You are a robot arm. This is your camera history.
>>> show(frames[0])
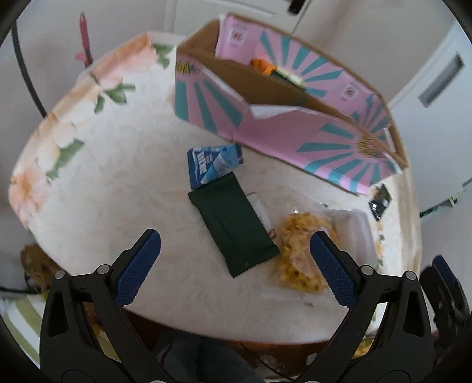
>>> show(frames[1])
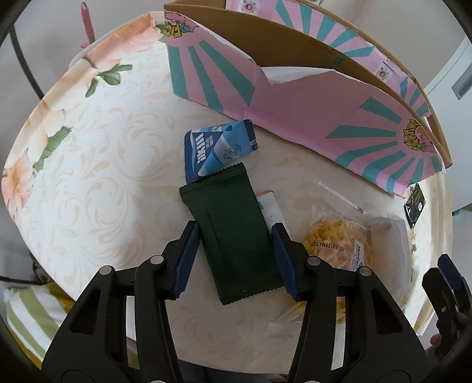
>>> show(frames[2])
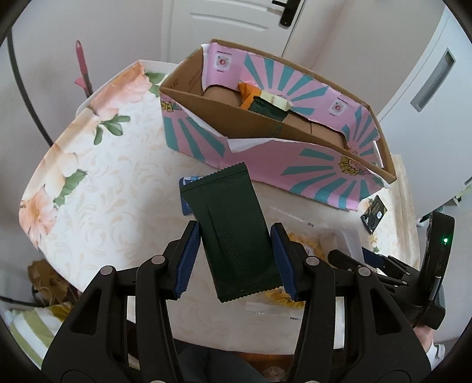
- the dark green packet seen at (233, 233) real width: 4.4 centimeters
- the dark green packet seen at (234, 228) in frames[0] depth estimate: 16.5 centimeters
